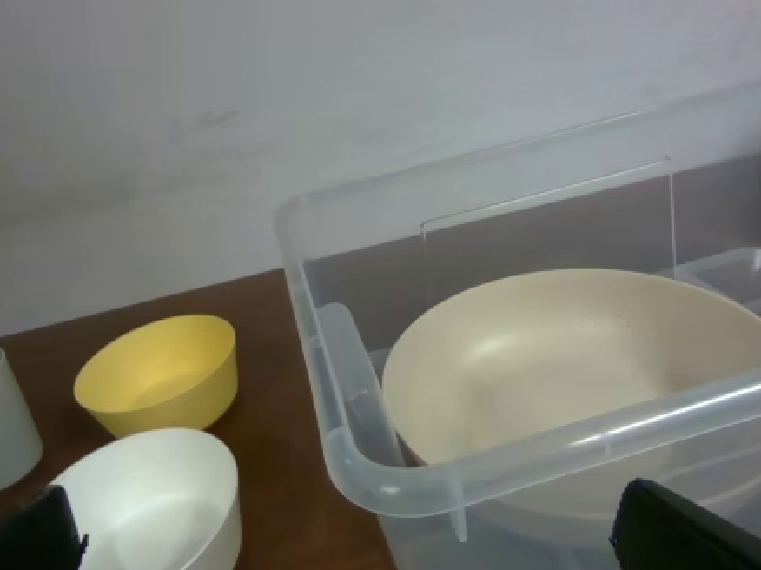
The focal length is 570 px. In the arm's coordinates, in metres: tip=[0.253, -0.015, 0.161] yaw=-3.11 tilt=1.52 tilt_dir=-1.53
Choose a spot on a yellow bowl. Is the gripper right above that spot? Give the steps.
Yellow bowl: at (160, 379)
Where the gripper would land: below the image
Gap right in the image ≈ -0.185 m
Gap up in the image ≈ 0.299 m
Image right, in the arm's axes = (cos(yaw), sin(yaw)) = (cos(-3.11), sin(-3.11)) = (-1.000, -0.032)
Image up, in the arm's axes = (-sin(yaw), cos(yaw)) = (0.032, -1.000)
Move = gap right * image right + gap up * image up = -0.185 * (-1.000, -0.032) + 0.299 * (0.032, -1.000) = (0.195, -0.293) m
Goal = tip + move = (0.253, -0.015) + (0.195, -0.293) = (0.448, -0.308) m
Distance to move = sqrt(0.195^2 + (-0.293)^2) = 0.352 m
Lined up (within 0.02 m)? 0.352 >= 0.02, so no
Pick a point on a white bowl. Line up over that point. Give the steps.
White bowl: at (152, 487)
Where the gripper would land: below the image
Gap right in the image ≈ -0.152 m
Gap up in the image ≈ 0.179 m
Image right, in the arm's axes = (cos(yaw), sin(yaw)) = (cos(-3.11), sin(-3.11)) = (-1.000, -0.032)
Image up, in the arm's axes = (-sin(yaw), cos(yaw)) = (0.032, -1.000)
Move = gap right * image right + gap up * image up = -0.152 * (-1.000, -0.032) + 0.179 * (0.032, -1.000) = (0.158, -0.174) m
Goal = tip + move = (0.253, -0.015) + (0.158, -0.174) = (0.411, -0.189) m
Distance to move = sqrt(0.158^2 + (-0.174)^2) = 0.235 m
Lined up to begin with (within 0.02 m)? 0.235 >= 0.02, so no
